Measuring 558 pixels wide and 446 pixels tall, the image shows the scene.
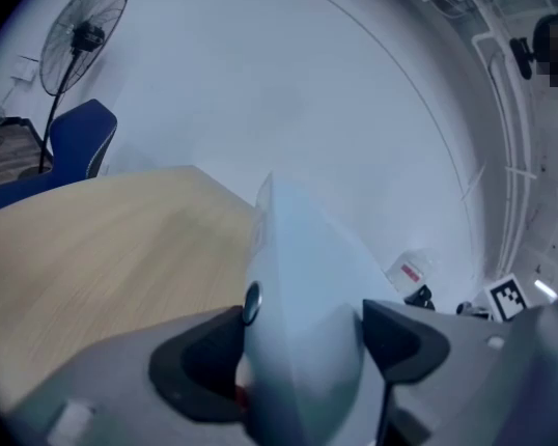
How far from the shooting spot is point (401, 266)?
107.8 centimetres

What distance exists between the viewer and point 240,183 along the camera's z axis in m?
0.809

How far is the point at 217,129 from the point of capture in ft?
2.311

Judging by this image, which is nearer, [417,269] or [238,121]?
[238,121]

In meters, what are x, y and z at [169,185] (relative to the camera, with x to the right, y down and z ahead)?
(-0.350, -0.121, 0.450)

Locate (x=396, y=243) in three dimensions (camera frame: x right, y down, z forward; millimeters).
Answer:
(955, 162, 1062)

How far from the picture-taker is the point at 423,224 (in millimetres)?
1030

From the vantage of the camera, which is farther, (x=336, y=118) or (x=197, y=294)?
(x=336, y=118)

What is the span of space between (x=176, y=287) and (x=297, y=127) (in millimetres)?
824

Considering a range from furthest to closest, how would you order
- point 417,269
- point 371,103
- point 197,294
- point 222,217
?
point 417,269 → point 371,103 → point 222,217 → point 197,294

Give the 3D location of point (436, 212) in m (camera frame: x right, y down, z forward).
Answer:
(1.397, -0.111, 1.003)

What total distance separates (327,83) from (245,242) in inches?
35.16

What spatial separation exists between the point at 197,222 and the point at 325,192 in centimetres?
69.1

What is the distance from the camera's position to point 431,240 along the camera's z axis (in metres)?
1.114

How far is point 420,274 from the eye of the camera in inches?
36.30

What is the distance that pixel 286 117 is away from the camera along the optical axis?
0.712 metres

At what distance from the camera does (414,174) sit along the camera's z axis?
0.867m

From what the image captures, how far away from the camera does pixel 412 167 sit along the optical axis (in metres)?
0.846

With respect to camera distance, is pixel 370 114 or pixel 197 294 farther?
pixel 370 114

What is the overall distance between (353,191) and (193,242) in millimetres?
874

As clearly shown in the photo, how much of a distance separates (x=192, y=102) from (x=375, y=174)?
111.1 centimetres

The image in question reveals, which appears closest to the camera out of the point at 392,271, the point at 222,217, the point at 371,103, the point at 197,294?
the point at 197,294

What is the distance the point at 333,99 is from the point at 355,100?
0.446 feet
